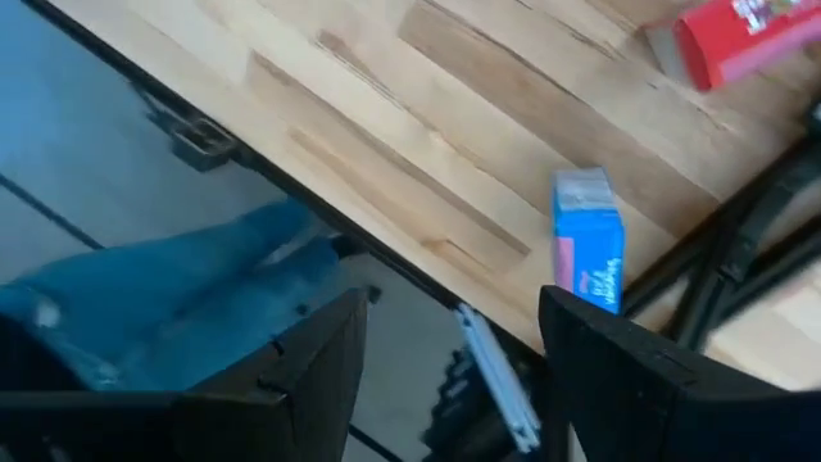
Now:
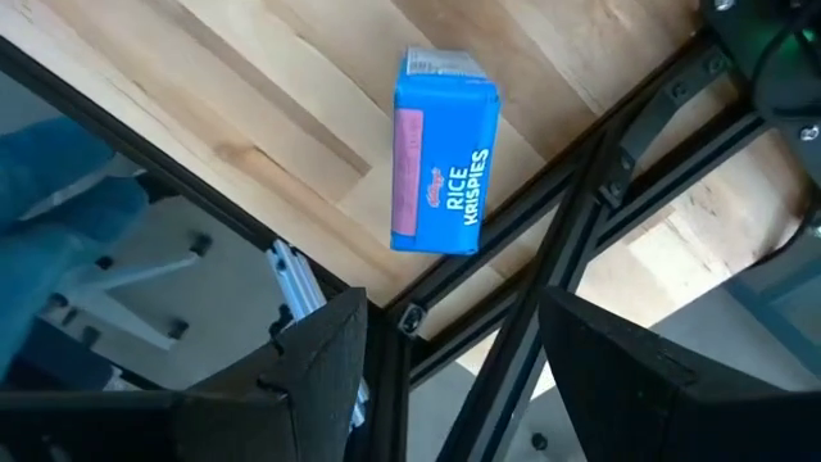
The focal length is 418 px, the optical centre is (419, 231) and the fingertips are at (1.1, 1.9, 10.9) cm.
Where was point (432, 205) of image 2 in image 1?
[583, 292]
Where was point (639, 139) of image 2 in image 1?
[758, 223]
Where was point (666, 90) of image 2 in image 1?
[779, 184]
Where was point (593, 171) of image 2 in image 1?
[715, 252]
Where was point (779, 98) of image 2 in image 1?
out of view
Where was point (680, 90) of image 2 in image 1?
[794, 182]
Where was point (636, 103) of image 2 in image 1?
[753, 193]
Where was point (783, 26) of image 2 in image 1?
out of view
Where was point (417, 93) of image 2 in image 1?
[569, 228]
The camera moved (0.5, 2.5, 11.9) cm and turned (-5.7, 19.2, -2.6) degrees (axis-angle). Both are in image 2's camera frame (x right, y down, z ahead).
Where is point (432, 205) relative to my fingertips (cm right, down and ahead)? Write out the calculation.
Same point in image 1: (583, 292)
Lens distortion: small
Corrected for the turn = (583, 292) rotated by (5.7, -19.2, 2.6) degrees = (433, 251)
Parallax in y = 251 - 205 = 46 px
Pixels from centre = 251 - 231 = 20 px
Depth = (focal length * move down - pixels from centre * move ahead) / parallax = (418 * 2.5 - 20 * 11.9) / 46 = (1045 - 238) / 46 = 807 / 46 = 17.5 cm
Right of the camera = (x - centre x) * depth / focal length = (432 - 419) * 17.5 / 418 = 0.5 cm
Down from the camera = (y - centre y) * depth / focal length = (205 - 231) * 17.5 / 418 = -1.1 cm
From the fingertips = (right, down, depth) - fingertips = (0.5, -1.1, 17.5) - (1.1, 1.9, 10.9) = (-0.6, -3.0, 6.6) cm
Between the fingers? no
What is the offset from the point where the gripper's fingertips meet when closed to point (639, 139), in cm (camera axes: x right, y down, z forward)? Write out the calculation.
Same point in image 1: (758, 223)
Lens distortion: small
Corrected for the turn = (758, 223) rotated by (5.7, -19.2, 2.6) degrees = (572, 196)
Parallax in x = 572 - 639 = -67 px
Pixels from centre = 572 - 419 = 153 px
Depth = (focal length * move right - pixels from centre * move ahead) / parallax = (418 * 0.5 - 153 * 11.9) / (-67) = (209 - 1820.7) / (-67) = -1611.7 / (-67) = 24.1 cm
Right of the camera ≈ 12.9 cm
Down from the camera ≈ -5.4 cm
From the fingertips = (right, down, depth) - fingertips = (12.9, -5.4, 24.1) - (1.1, 1.9, 10.9) = (11.8, -7.3, 13.2) cm
Between the fingers? no
